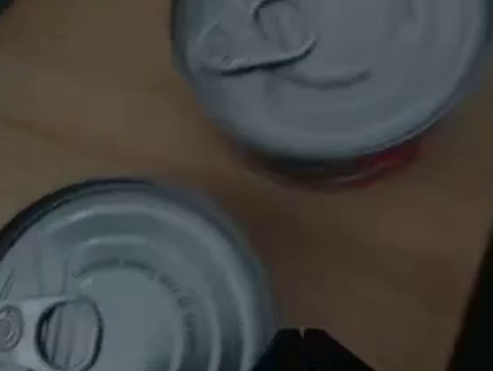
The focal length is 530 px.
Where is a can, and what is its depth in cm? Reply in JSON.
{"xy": [332, 51], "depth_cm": 13.6}
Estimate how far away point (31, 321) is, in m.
0.135
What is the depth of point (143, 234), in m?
0.133
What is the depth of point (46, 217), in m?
0.138
